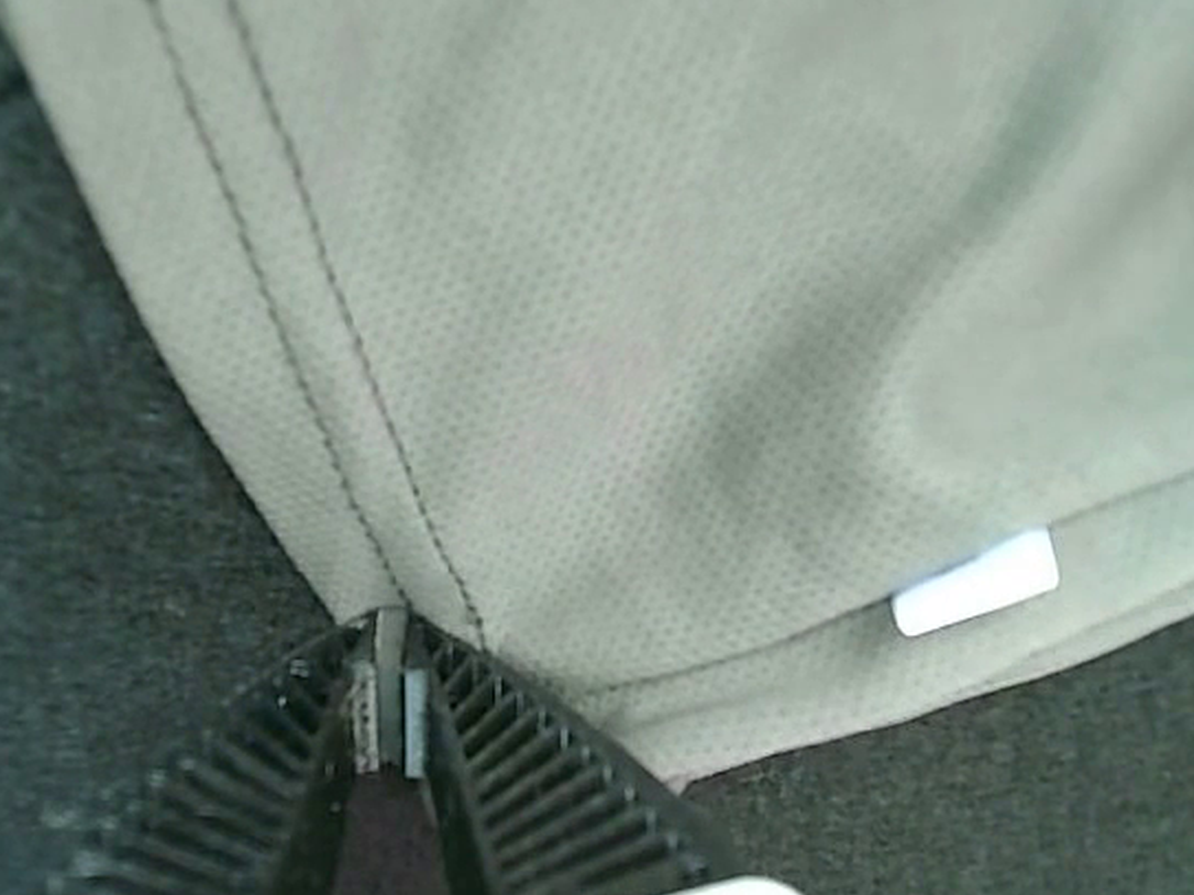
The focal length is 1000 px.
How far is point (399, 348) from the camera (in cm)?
15.0
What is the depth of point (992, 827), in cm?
17.2
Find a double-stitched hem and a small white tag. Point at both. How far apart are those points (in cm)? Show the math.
Double-stitched hem: at (304, 333), depth ≈ 14.9 cm
Small white tag: at (977, 581), depth ≈ 16.5 cm
Gap in the image plane ≈ 11.4 cm
Depth gap = 16.5 - 14.9 = 1.6 cm
Straight-line distance = √(gap in the image plane² + depth gap²) = √(11.4² + 1.6²) = 11.5 cm
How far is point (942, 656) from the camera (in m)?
0.168
